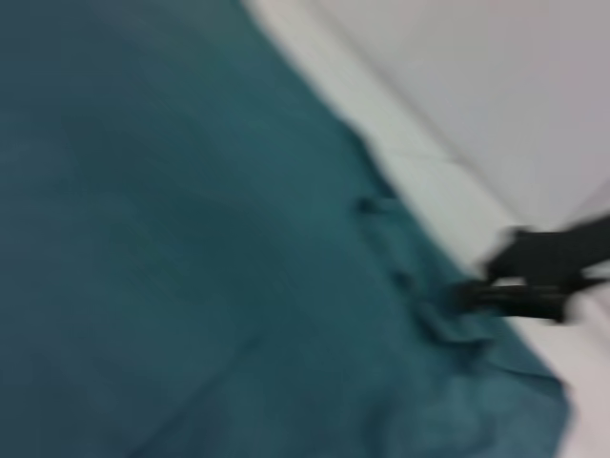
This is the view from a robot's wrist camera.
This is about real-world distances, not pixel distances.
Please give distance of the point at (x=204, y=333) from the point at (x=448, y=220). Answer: 430mm.
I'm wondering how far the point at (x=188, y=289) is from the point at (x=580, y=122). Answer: 694mm.
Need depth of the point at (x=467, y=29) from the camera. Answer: 912mm.
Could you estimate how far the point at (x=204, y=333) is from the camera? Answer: 303mm.
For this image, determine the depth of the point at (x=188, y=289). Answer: 319mm.
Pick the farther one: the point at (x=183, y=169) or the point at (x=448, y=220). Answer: The point at (x=448, y=220).
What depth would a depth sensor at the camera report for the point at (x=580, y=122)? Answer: 813mm.
